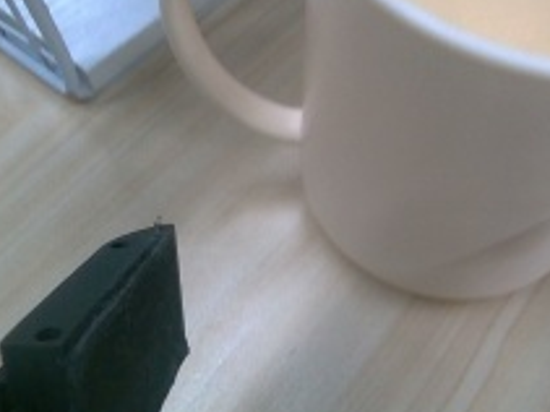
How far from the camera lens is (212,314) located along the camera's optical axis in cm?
15.3

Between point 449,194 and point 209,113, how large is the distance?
0.321ft

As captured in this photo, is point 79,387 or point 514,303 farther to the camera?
point 514,303

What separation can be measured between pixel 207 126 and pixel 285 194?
0.035 metres

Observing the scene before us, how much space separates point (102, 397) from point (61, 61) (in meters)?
0.126

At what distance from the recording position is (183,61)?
5.58 inches

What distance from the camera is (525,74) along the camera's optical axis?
79mm

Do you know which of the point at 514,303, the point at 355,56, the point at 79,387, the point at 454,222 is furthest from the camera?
the point at 514,303

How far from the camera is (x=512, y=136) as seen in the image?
0.299 feet

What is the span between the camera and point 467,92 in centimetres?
8.7

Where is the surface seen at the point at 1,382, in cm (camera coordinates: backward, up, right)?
(-6.8, -2.0, -3.1)

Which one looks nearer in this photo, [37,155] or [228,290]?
[228,290]

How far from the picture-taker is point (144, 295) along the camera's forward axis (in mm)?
84

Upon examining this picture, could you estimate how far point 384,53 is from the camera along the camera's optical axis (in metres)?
0.091

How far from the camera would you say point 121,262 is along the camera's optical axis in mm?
86

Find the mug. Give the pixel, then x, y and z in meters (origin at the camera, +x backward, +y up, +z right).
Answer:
(506, 76), at (-0.081, 0.019, 0.034)

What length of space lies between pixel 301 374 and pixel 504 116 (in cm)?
8.6

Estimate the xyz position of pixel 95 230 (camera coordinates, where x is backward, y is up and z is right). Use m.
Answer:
(-0.166, -0.007, -0.050)
